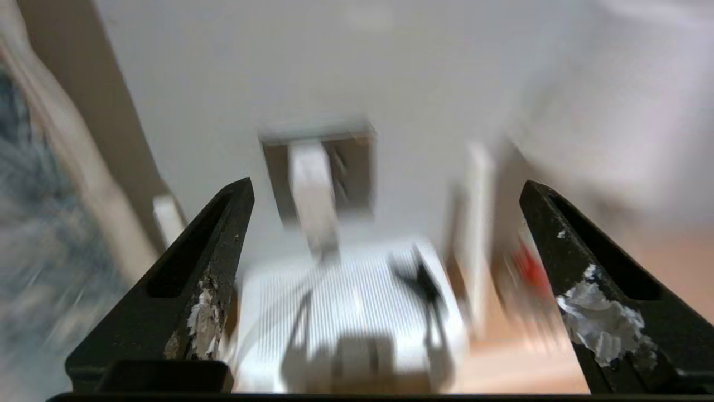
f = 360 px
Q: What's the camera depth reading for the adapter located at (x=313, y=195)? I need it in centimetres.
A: 25.8cm
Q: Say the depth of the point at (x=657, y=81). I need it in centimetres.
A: 19.4cm
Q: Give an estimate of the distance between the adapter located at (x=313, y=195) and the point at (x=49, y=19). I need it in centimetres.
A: 18.9cm
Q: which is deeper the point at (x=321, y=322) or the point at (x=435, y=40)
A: The point at (x=321, y=322)
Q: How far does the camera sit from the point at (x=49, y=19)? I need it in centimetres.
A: 21.2cm
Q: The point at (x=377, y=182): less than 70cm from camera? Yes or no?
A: Yes
